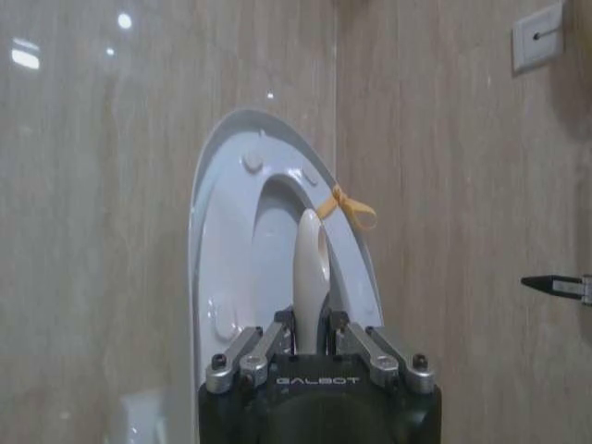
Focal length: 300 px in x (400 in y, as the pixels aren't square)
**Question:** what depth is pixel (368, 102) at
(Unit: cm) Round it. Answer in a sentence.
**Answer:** Relative to the camera, pixel (368, 102) sits at a depth of 105 centimetres.

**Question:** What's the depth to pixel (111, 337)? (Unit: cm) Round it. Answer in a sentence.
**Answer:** The camera sees pixel (111, 337) at a depth of 57 centimetres.

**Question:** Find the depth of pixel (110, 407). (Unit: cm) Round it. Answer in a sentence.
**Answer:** In camera coordinates, pixel (110, 407) has a depth of 56 centimetres.

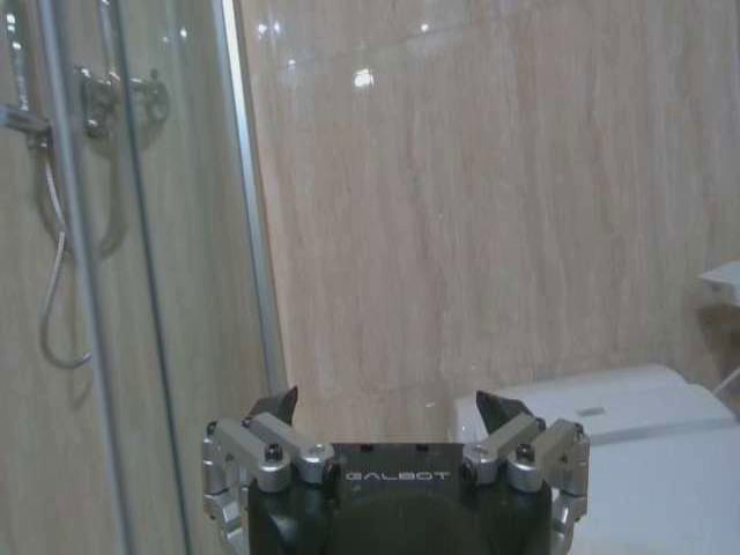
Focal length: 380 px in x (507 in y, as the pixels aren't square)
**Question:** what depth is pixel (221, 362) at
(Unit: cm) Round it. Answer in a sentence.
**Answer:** Relative to the camera, pixel (221, 362) sits at a depth of 71 centimetres.

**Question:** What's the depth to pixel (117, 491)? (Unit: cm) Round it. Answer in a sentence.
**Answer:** The camera sees pixel (117, 491) at a depth of 45 centimetres.

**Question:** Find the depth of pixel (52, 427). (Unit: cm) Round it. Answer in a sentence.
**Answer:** In camera coordinates, pixel (52, 427) has a depth of 94 centimetres.

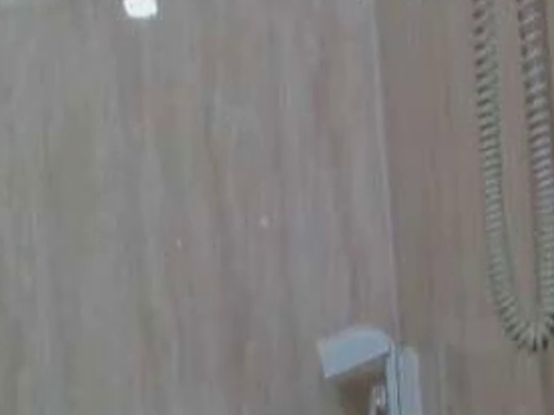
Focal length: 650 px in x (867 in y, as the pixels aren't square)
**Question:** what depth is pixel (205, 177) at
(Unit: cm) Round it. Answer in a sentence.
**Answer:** Relative to the camera, pixel (205, 177) sits at a depth of 116 centimetres.

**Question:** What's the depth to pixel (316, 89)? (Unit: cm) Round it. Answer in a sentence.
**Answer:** The camera sees pixel (316, 89) at a depth of 118 centimetres.

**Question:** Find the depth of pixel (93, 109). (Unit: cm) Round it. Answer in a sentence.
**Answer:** In camera coordinates, pixel (93, 109) has a depth of 118 centimetres.

